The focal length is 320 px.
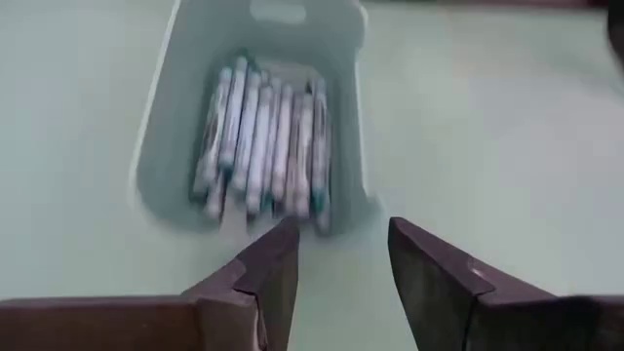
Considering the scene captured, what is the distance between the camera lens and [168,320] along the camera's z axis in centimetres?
3.6

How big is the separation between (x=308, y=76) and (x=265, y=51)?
0.032m

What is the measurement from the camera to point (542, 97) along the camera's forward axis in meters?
0.289

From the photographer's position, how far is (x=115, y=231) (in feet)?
0.546

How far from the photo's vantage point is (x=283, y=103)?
19.3 centimetres

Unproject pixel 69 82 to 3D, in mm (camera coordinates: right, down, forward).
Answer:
(-159, -62, 202)

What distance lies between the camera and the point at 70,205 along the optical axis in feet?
0.550

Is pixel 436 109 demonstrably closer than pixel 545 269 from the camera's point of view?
No

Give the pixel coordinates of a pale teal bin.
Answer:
(157,146)

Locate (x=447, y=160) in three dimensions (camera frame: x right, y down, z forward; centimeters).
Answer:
(9.7, -1.3, 23.2)

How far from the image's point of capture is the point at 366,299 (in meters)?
0.176

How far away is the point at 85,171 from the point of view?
17.8cm

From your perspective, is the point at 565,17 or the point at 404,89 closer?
the point at 404,89

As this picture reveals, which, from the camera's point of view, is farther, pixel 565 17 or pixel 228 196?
pixel 565 17

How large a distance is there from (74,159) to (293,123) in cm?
12.8

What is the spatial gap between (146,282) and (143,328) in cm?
14.3

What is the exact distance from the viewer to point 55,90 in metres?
0.197

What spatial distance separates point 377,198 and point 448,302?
0.461 feet
